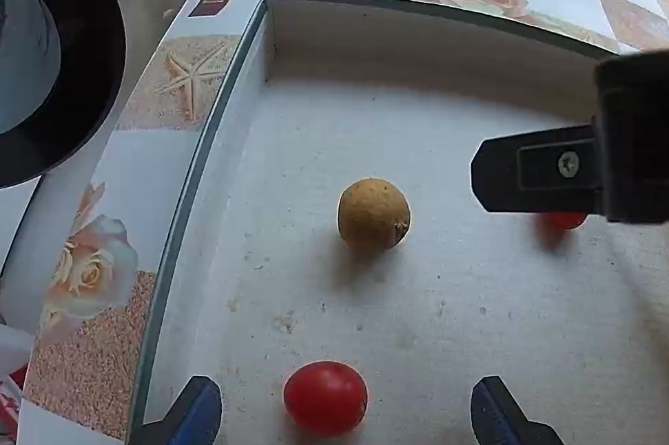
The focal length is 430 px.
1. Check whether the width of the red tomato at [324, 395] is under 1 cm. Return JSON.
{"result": false}
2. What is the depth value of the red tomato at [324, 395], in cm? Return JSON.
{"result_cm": 11.4}
